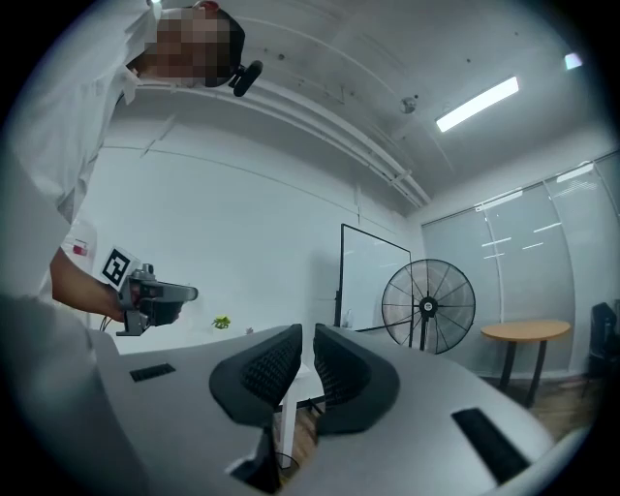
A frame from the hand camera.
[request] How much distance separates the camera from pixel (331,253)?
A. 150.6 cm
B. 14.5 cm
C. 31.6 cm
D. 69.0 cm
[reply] A. 150.6 cm
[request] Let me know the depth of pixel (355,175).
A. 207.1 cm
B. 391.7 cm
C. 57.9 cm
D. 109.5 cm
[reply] A. 207.1 cm
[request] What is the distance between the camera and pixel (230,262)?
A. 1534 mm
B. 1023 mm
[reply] B. 1023 mm
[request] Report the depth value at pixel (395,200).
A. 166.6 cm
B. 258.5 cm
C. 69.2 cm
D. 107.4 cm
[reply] B. 258.5 cm
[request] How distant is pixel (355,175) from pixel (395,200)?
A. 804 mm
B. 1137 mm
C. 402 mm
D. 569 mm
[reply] B. 1137 mm
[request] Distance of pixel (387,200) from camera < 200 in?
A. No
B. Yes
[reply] B. Yes
